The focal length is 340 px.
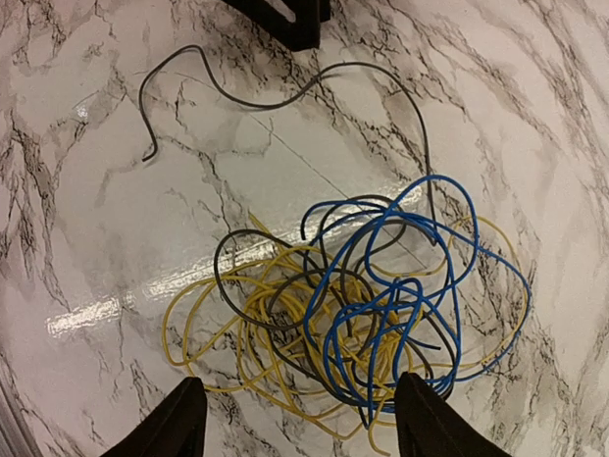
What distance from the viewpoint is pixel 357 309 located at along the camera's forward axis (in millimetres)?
160

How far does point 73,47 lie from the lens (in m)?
0.181

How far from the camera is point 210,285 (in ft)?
0.567

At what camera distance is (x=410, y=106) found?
0.186m

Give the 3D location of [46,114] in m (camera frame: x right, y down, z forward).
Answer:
(-0.177, -0.078, 0.176)

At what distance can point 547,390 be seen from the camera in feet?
0.577

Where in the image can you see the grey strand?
(278, 104)

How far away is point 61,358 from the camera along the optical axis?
6.46 inches

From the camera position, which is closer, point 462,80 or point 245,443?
point 245,443

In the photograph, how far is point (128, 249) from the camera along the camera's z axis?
17.2 centimetres

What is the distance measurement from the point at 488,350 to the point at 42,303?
0.280 meters

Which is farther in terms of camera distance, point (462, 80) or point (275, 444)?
point (462, 80)

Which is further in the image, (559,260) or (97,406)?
(559,260)

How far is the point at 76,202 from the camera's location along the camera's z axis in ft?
0.567

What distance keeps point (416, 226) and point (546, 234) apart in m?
0.100

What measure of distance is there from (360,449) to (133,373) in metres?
0.139

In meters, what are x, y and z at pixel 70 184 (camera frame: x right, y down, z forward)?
(-0.145, -0.027, 0.173)

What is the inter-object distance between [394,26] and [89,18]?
0.731 feet
